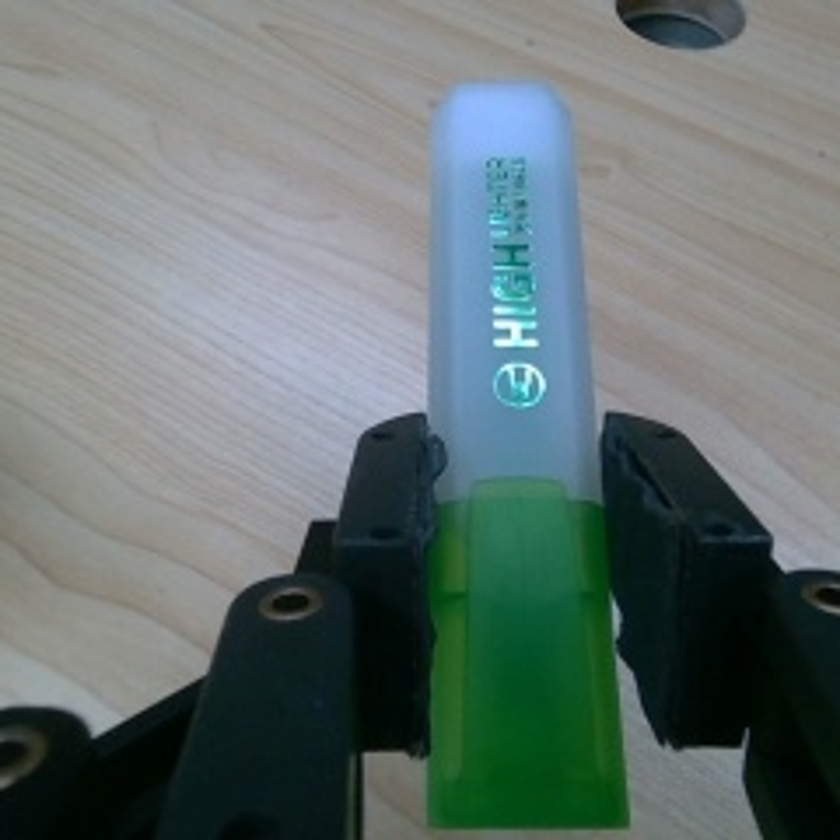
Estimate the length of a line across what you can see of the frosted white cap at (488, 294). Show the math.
True size: about 2.3 cm
Edges: (433, 299), (583, 288)
Size in the image = sqrt((583 - 433)^2 + (299 - 288)^2) = 150 px
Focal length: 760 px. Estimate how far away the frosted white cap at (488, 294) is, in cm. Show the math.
Distance from the camera = focal length * true size / size in the image = 760 * 2.3 / 150 = 11.7 cm
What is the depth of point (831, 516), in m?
0.189
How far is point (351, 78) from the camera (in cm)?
26.4
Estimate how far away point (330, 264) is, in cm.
22.3
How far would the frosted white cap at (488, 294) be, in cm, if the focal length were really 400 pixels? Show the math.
Distance from the camera = focal length * true size / size in the image = 400 * 2.3 / 150 = 6.1 cm
